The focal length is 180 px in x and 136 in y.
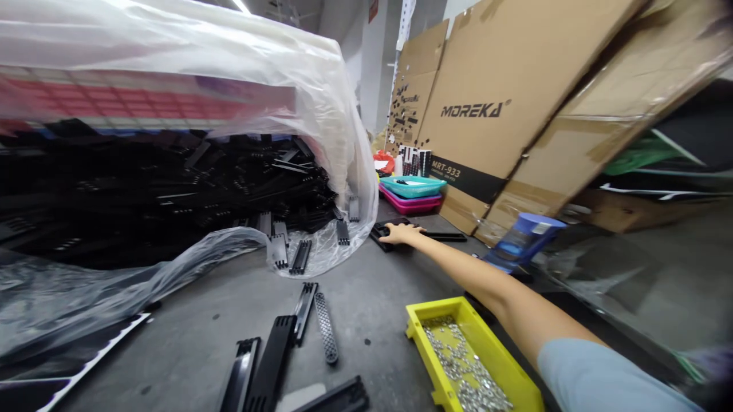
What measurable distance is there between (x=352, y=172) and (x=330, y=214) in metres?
0.23

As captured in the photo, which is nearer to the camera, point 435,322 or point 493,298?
point 493,298

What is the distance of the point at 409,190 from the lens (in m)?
0.66

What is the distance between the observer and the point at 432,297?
0.41 metres

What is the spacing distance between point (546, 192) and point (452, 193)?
0.893ft

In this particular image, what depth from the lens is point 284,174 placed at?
2.160ft

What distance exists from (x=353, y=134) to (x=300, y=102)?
0.17 m

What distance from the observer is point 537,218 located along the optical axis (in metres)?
0.37

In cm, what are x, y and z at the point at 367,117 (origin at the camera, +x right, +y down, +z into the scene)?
(7.8, -122.1, 187.3)

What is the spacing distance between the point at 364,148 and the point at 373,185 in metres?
0.14

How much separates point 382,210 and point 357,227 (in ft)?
0.65

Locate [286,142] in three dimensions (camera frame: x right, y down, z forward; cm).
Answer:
(-31.9, -37.2, 78.7)

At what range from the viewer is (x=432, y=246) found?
0.40 m

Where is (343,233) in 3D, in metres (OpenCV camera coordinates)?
(-0.053, 0.115, 0.601)

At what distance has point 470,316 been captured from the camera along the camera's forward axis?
31.4 cm

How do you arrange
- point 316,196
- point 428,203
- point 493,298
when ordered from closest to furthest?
point 493,298 → point 316,196 → point 428,203

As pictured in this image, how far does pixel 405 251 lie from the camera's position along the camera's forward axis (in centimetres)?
54.5

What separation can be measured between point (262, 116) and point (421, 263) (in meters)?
0.77

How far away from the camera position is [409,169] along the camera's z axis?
0.96 metres

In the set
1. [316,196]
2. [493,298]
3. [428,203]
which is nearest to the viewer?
[493,298]

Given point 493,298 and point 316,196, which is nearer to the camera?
point 493,298

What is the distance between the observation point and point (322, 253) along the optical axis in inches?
20.62
